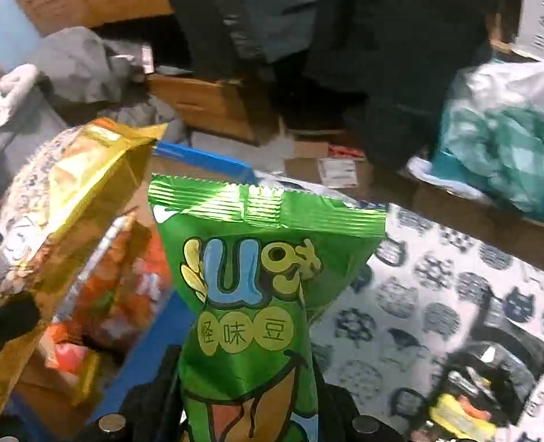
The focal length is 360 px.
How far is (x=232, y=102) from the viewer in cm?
83.9

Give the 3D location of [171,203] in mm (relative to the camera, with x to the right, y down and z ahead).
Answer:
(-29, -5, 102)

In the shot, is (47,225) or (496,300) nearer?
(47,225)

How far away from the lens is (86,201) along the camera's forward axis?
15.0cm

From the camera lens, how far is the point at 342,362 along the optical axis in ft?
0.971

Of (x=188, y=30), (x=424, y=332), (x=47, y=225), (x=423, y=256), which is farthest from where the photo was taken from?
(x=188, y=30)

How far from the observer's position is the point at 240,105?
0.838m

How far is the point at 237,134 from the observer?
939mm

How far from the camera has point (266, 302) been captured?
0.293ft

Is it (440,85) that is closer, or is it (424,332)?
(424,332)

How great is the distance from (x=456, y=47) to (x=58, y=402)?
1.928 ft

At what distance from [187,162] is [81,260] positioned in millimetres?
213

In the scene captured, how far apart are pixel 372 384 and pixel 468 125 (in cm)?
35.5

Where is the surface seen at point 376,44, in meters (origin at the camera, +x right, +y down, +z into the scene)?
(0.125, -0.211, 0.375)

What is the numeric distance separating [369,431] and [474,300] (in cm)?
29.7

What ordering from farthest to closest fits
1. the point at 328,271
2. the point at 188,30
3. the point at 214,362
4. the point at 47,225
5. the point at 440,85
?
the point at 188,30
the point at 440,85
the point at 47,225
the point at 328,271
the point at 214,362

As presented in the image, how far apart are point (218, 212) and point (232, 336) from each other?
35 millimetres

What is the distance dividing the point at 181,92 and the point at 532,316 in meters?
0.913

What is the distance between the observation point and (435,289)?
319mm

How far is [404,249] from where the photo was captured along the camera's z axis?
0.340 metres

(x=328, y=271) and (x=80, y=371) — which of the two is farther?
(x=80, y=371)

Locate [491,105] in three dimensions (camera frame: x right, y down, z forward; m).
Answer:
(0.312, -0.173, 0.421)

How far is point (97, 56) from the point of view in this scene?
73.1cm
